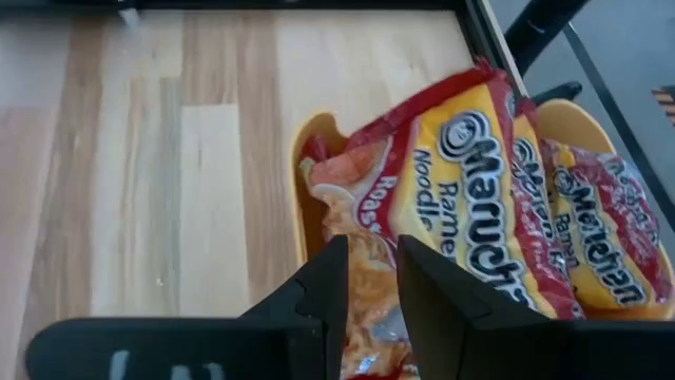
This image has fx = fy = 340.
(1) depth from camera for the small orange plastic bin at (303, 190)
Give it in cm.
Solution: 17.7 centimeters
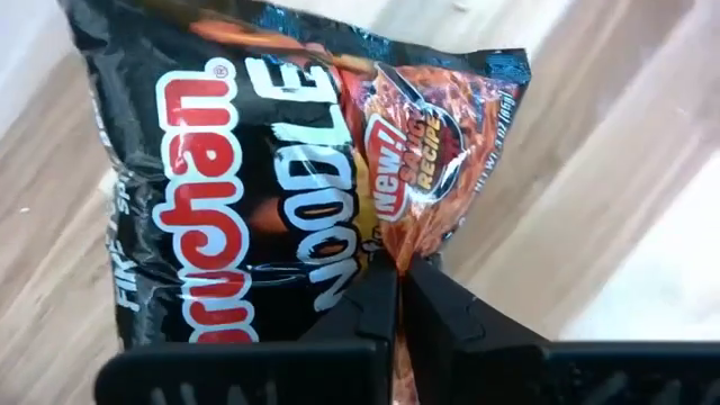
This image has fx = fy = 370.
(2) depth from camera for the dark maroon-red noodle packet at (280, 169)
Give it in cm.
Solution: 8.5 centimeters
